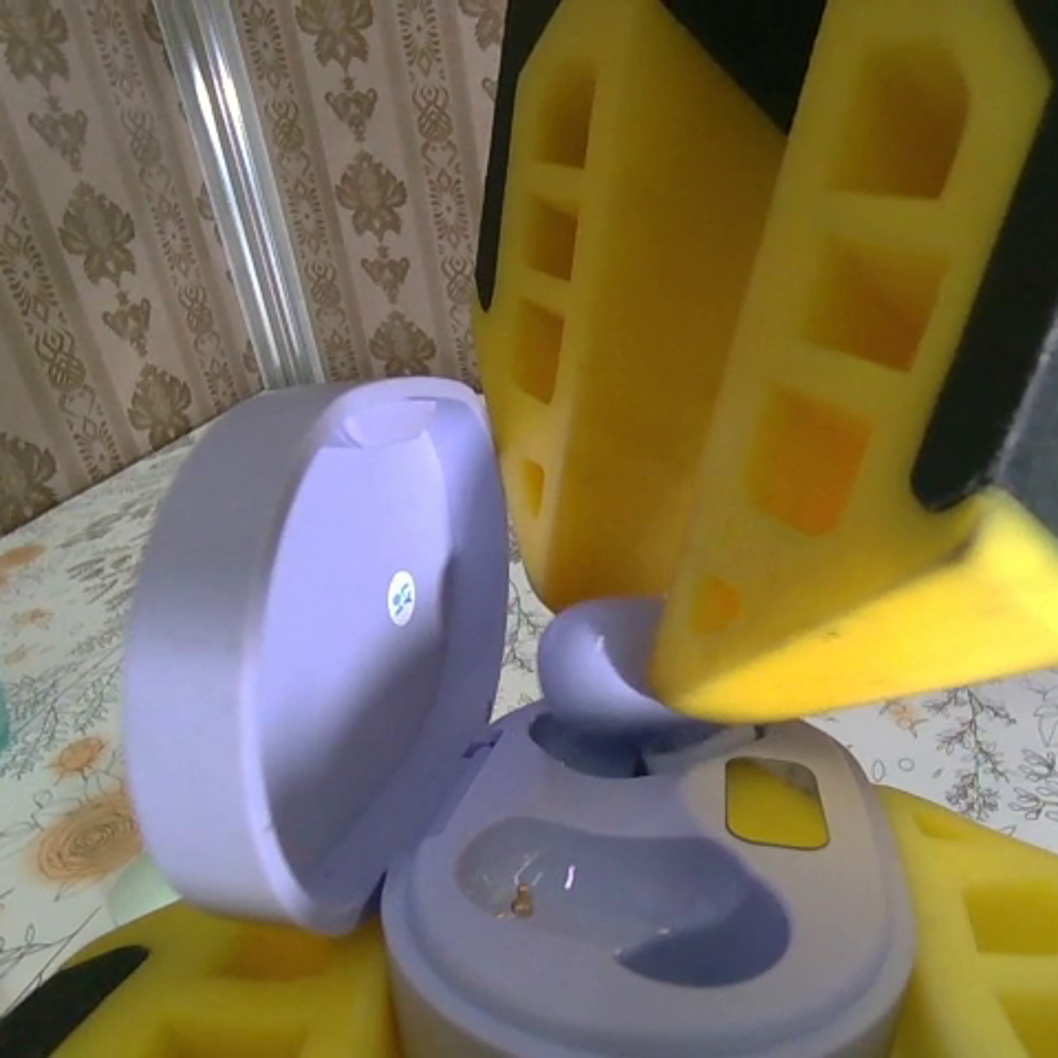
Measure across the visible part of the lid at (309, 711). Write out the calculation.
Physical span ≈ 3.7 cm
Edge pixels: (293, 921), (334, 385)
Span in the image = √((334 − 293)² + (921 − 385)²) = 538 px
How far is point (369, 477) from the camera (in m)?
0.077
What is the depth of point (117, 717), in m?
0.384
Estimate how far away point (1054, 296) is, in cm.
4.5
